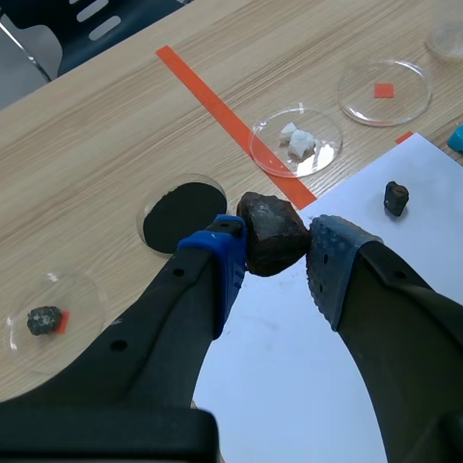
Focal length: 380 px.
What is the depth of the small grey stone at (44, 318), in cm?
32.4
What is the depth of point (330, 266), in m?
0.12
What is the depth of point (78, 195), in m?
0.40
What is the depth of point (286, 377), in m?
0.28
